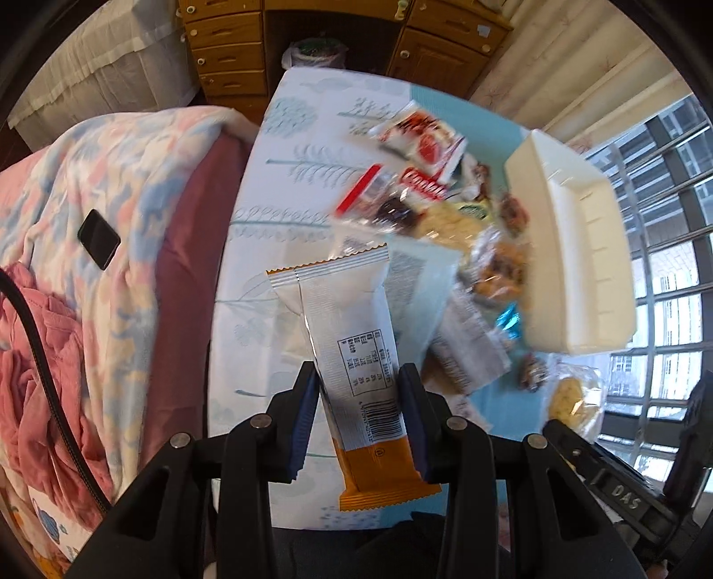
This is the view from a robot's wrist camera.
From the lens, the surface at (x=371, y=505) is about 4.0 inches away.
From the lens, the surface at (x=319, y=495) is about 10.2 inches away.
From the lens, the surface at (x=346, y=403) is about 4.4 inches away.
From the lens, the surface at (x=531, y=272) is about 11.7 inches away.
